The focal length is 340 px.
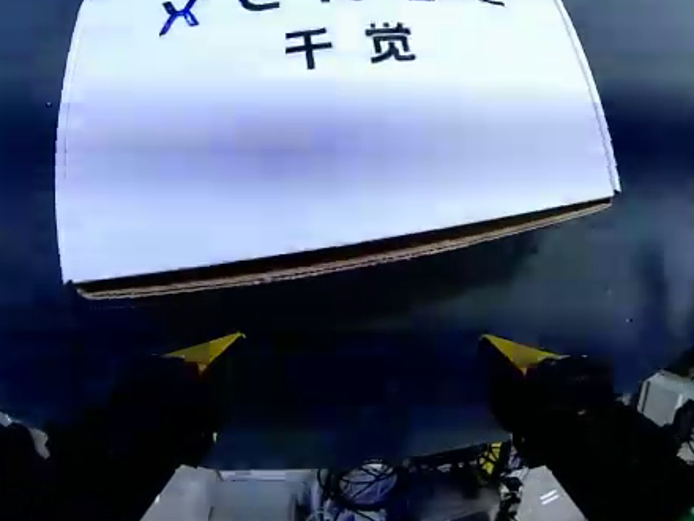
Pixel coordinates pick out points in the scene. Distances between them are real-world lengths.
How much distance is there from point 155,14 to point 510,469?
142.5cm

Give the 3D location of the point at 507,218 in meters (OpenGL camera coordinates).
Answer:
(0.047, 0.011, -0.089)

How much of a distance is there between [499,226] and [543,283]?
69 millimetres

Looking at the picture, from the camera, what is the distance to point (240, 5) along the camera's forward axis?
0.07m

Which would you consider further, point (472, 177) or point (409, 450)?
point (409, 450)

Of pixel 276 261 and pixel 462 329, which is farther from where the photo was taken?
pixel 462 329

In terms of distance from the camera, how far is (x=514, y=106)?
0.279 ft

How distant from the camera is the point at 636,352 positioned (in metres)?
0.15

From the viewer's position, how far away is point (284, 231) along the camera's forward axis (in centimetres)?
8.2

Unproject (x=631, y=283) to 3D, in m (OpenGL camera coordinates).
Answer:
(0.167, -0.020, -0.144)

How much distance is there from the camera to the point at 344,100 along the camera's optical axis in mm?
80

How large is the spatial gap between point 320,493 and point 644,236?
99.9 cm

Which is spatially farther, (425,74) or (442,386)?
(442,386)

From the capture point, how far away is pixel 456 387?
13.8cm

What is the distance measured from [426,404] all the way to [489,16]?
0.515ft

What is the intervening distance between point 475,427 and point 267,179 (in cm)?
14.6

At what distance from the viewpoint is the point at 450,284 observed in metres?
0.13

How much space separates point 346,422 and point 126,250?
0.11m

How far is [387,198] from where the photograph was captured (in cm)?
8.4

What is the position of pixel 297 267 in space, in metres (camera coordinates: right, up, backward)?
(-0.013, -0.002, -0.088)

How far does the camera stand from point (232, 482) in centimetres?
79.8
